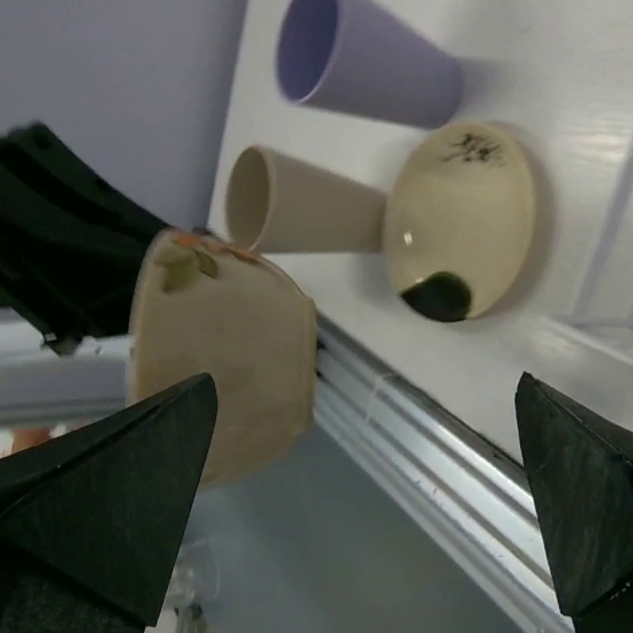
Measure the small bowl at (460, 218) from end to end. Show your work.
Physical size ≈ 15.1 cm
Endpoints: (459, 122), (459, 320)
Size in the image = 320 − 122 = 198 px
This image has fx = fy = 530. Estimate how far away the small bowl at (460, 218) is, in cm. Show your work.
Depth = focal length × physical size ÷ size in the image = 530 × 15.1 ÷ 198 = 40.4 cm
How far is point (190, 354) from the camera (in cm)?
18.2
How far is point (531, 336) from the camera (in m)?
0.37
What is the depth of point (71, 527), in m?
0.08
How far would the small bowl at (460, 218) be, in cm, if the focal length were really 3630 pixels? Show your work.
Depth = focal length × physical size ÷ size in the image = 3630 × 15.1 ÷ 198 = 276.8 cm
